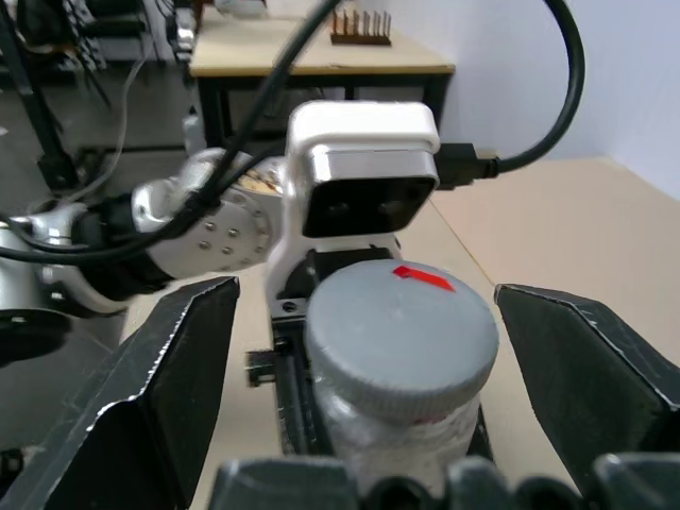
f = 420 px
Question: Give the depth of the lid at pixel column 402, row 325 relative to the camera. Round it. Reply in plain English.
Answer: In this image, the depth of the lid at pixel column 402, row 325 is roughly 0.10 m.

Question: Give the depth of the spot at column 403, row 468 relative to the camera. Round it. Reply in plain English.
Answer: In this image, the depth of the spot at column 403, row 468 is roughly 0.10 m.

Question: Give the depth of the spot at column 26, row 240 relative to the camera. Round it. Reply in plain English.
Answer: In this image, the depth of the spot at column 26, row 240 is roughly 0.22 m.

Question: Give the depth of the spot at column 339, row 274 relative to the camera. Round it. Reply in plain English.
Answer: In this image, the depth of the spot at column 339, row 274 is roughly 0.12 m.

